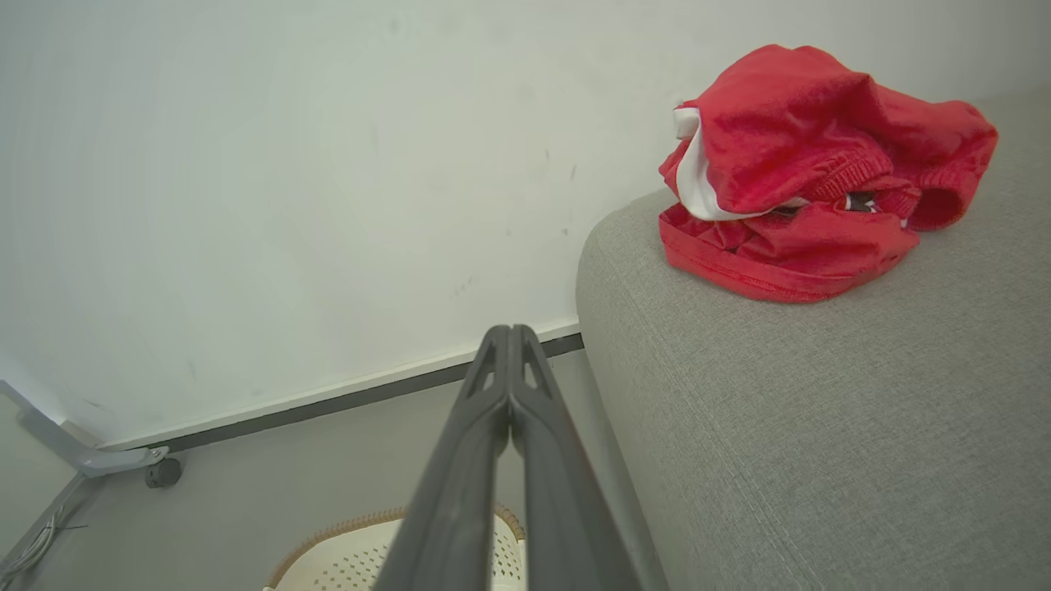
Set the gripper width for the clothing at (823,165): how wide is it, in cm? I'd estimate 19cm.
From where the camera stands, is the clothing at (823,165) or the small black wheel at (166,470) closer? It looks like the clothing is nearer.
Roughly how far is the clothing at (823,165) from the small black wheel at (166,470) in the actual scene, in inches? 44in or so.
